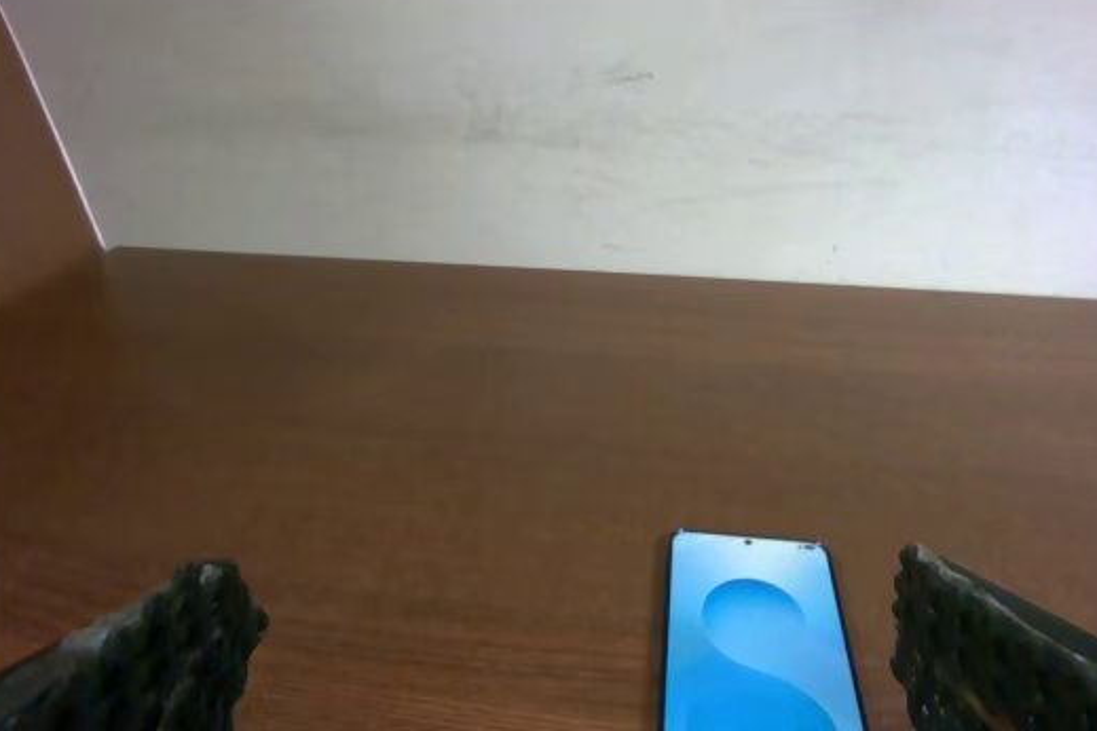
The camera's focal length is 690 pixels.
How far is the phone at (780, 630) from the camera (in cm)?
28.7
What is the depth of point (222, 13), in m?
0.554
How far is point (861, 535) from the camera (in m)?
0.341
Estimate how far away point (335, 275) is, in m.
0.613
